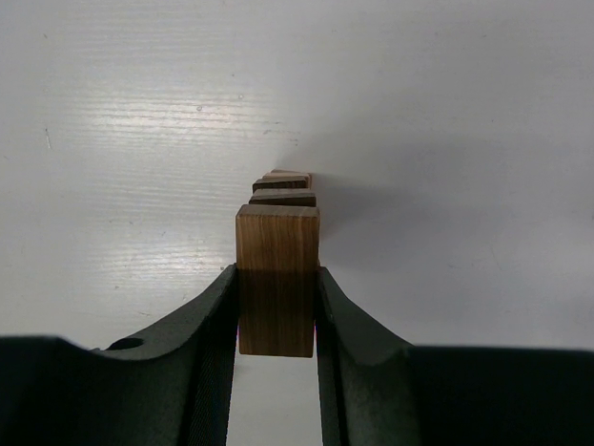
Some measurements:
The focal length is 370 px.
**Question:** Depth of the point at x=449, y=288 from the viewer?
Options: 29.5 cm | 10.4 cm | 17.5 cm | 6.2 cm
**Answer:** 29.5 cm

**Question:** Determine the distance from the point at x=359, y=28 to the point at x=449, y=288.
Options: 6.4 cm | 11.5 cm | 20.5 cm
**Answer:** 20.5 cm

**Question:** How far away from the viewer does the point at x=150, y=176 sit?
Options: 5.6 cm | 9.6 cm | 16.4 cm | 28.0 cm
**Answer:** 28.0 cm

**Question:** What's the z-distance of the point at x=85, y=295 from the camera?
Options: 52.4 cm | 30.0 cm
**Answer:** 30.0 cm

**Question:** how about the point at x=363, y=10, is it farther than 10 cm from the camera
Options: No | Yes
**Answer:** Yes

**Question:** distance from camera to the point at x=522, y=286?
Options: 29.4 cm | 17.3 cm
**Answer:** 29.4 cm

